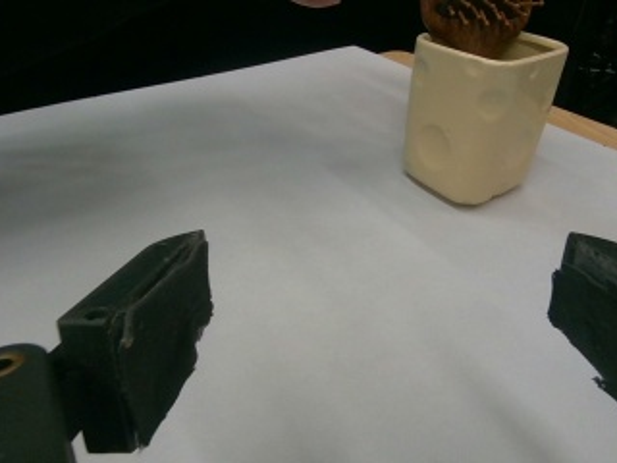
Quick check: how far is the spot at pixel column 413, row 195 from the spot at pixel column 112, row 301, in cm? It comes to 28 cm.
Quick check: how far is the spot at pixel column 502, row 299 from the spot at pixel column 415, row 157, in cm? It comes to 13 cm.
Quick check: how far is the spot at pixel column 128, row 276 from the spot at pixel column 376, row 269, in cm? It comes to 20 cm.
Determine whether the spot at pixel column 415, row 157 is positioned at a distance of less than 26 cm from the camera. No
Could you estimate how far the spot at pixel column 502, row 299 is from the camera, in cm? Close to 24 cm.
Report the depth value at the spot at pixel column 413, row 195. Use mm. I'd say 325 mm.
